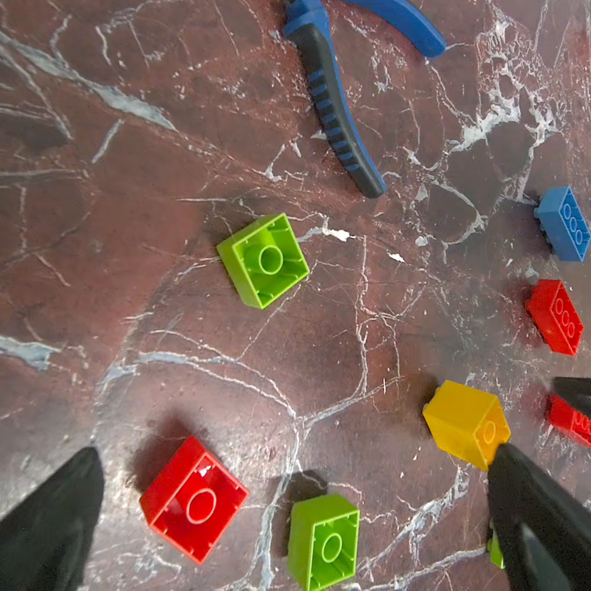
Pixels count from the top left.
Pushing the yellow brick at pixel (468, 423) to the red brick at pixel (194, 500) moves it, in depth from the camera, closer
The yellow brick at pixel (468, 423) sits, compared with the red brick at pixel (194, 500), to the right in the photo.
